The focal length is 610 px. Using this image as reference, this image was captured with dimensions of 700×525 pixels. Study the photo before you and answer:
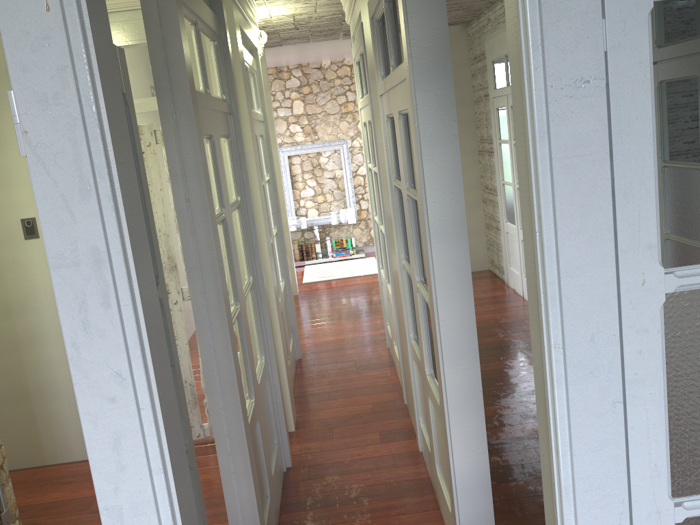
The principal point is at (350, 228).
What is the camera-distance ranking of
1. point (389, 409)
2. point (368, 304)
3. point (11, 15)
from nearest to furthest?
1. point (11, 15)
2. point (389, 409)
3. point (368, 304)

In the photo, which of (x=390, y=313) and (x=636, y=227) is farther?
(x=390, y=313)

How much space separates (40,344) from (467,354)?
9.54 ft

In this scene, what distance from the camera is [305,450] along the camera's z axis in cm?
378

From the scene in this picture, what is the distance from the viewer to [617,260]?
1016 mm

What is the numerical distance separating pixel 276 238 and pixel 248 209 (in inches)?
67.1

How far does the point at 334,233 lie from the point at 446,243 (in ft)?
24.0

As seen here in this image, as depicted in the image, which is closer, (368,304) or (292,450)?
(292,450)

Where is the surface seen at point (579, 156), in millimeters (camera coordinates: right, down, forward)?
(368, -116, 970)

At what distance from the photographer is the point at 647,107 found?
98 cm

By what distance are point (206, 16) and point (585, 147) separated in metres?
2.27

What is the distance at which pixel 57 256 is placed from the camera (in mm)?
956

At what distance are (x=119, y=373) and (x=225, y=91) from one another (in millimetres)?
2409

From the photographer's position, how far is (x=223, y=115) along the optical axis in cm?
299

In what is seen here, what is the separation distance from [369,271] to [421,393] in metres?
4.93

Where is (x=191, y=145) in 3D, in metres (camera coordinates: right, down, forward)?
(-0.55, -0.29, 2.12)

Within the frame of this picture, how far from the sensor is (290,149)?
9.23m

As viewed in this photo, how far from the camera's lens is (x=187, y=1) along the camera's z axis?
2.40 m

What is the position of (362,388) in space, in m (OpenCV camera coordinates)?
(0.10, 1.21, 4.57)

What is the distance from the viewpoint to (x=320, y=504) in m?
3.20

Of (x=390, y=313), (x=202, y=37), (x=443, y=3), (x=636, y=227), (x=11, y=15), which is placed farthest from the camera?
(x=390, y=313)

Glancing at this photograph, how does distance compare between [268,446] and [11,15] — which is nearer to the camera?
[11,15]

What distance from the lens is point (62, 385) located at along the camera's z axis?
3.92 metres
